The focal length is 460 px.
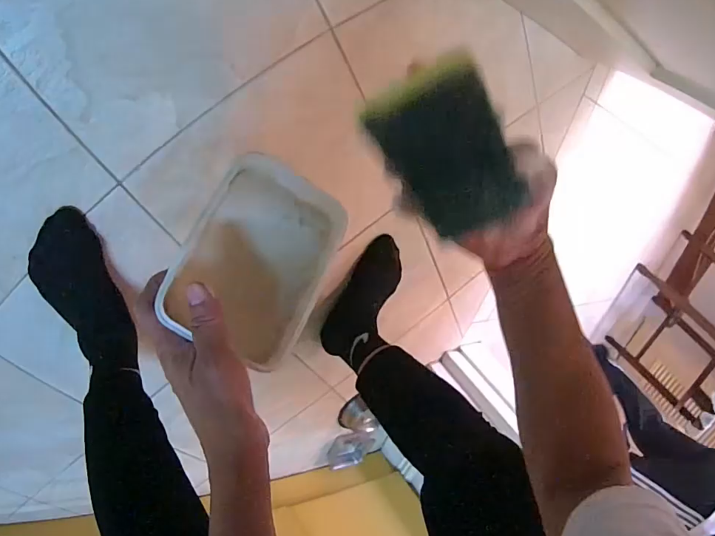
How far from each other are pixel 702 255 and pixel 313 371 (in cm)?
191.8

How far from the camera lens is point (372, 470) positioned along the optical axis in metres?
1.149

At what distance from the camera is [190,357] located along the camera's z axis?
0.254 metres

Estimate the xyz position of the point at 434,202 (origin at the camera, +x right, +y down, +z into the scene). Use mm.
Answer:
(46, -39, 266)

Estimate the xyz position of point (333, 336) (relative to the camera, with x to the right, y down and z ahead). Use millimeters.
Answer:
(-42, 119, 793)

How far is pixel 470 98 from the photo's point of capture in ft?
0.707

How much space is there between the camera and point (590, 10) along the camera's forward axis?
1.404 feet

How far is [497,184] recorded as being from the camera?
25.6 centimetres

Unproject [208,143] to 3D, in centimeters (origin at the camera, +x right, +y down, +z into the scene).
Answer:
(-18.1, -15.4, 52.3)

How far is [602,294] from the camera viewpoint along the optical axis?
62.07 inches

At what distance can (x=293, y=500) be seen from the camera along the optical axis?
1.033 metres

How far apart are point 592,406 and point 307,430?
826mm

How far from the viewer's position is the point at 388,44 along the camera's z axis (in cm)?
56.2

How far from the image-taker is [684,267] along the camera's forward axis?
177.4 cm
